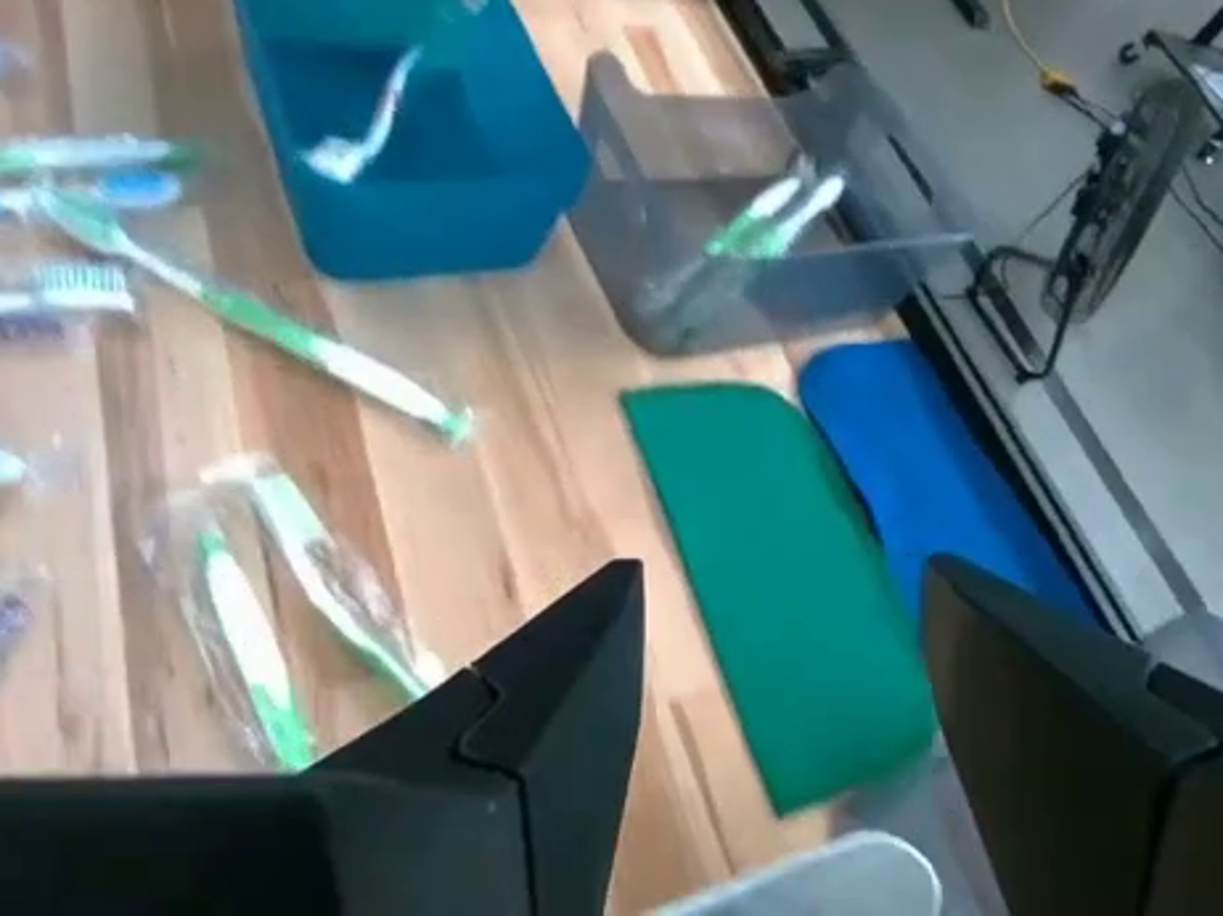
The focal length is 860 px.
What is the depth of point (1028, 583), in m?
0.441
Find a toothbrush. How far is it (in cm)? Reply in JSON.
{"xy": [83, 218], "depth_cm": 34.8}
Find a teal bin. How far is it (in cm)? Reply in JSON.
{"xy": [448, 210], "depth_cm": 36.8}
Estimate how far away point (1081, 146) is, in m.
2.738
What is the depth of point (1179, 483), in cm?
202.4
